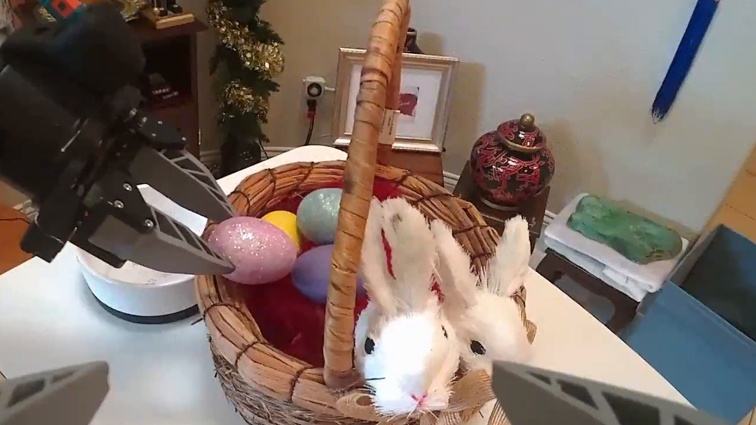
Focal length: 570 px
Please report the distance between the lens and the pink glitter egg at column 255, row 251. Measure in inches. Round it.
13in

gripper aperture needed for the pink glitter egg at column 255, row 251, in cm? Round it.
4cm

